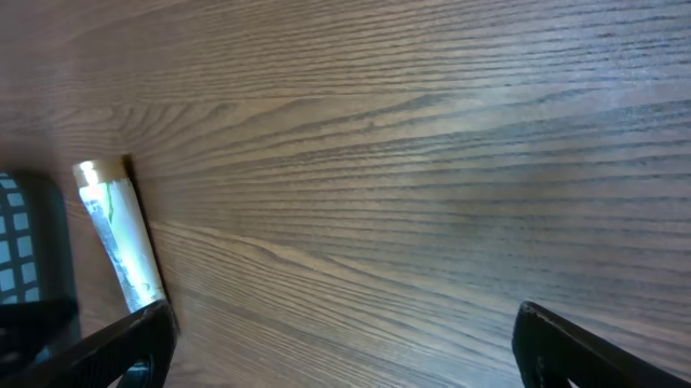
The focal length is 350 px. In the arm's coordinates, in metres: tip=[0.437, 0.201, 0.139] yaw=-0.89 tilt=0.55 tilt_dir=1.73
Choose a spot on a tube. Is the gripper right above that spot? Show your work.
Tube: at (106, 190)
Where the gripper would land: (452, 214)
Offset right in the image ≈ -0.343 m
Offset up in the image ≈ -0.007 m (measured parallel to the ground, though from here the point appears above the landing spot)
Image right, in the arm's axes = (cos(yaw), sin(yaw)) = (cos(-0.89), sin(-0.89)) = (0.629, -0.777)
Image up, in the arm's axes = (-sin(yaw), cos(yaw)) = (0.777, 0.629)
Move = offset right × image right + offset up × image up = -0.343 × (0.629, -0.777) + (-0.007) × (0.777, 0.629) = (-0.221, 0.262) m
New position = tip + move = (0.437, 0.201) + (-0.221, 0.262) = (0.216, 0.463) m
Length of the move = √((-0.221)² + 0.262²) = 0.343 m
Lined up (within 0.02 m)? 0.343 ≥ 0.02, so no
